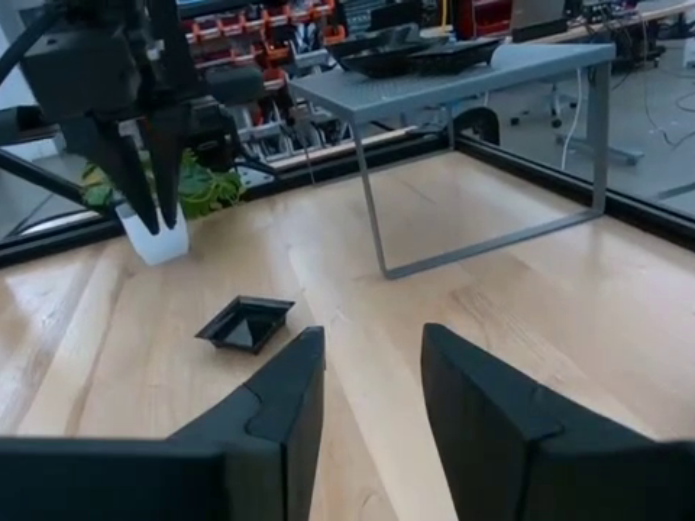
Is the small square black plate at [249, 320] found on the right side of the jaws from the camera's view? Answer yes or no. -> no
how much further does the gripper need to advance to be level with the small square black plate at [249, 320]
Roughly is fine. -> ~254 millimetres
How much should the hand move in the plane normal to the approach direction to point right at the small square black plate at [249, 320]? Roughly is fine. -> left 72 millimetres; down 127 millimetres
